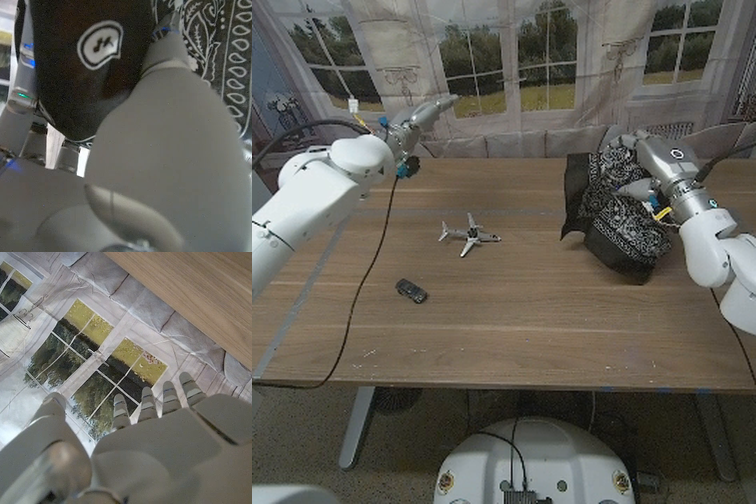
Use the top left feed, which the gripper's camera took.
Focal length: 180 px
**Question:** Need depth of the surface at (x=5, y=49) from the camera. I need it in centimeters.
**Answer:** Looking through the camera, the surface at (x=5, y=49) is about 42.7 centimeters away.

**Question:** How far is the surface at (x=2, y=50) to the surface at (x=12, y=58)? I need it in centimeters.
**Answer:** The segment joining the surface at (x=2, y=50) and the surface at (x=12, y=58) has a length of 2.9 centimeters.

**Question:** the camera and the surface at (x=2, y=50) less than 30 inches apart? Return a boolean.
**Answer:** True

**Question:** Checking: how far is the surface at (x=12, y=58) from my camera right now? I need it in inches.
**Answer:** From the viewpoint of this photo, the surface at (x=12, y=58) is 17.4 inches away.

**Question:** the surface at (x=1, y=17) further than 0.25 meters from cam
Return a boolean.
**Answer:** True

